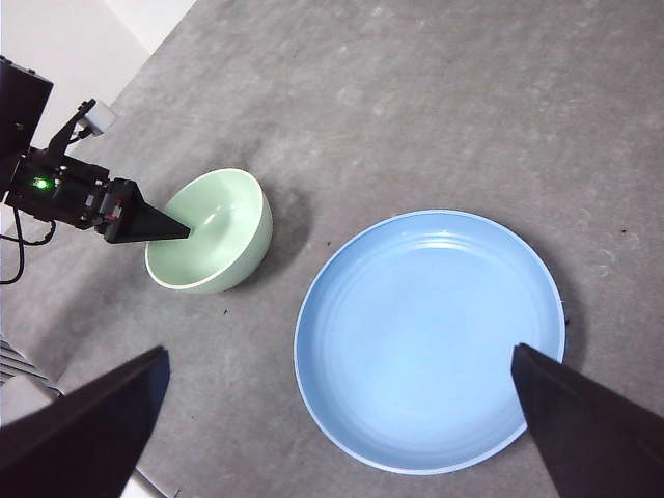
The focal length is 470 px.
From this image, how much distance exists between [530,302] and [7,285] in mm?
658

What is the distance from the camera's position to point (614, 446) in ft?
0.270

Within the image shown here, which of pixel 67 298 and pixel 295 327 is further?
pixel 67 298

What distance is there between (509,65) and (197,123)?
40.6 cm

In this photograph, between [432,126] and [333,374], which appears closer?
[333,374]

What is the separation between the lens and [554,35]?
0.455 meters

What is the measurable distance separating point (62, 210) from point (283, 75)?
1.091 feet

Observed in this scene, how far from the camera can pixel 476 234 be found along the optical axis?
0.363 metres

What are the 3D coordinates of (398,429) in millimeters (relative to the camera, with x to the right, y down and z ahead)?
(41, 127, 328)

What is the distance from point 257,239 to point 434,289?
0.161m

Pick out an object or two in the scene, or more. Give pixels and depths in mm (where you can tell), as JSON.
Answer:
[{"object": "bowl", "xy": [223, 234], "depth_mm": 497}, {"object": "pale floor", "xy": [62, 43]}, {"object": "plate", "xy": [431, 338], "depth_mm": 351}]

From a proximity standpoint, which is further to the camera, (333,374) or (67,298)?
(67,298)

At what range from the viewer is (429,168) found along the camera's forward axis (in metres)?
0.437

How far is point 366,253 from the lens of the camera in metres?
0.398

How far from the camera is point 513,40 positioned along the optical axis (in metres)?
0.474

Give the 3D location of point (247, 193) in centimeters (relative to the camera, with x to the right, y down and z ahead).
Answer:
(-9.4, -5.5, 47.6)

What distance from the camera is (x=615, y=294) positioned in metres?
0.317

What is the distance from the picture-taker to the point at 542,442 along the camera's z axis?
107mm
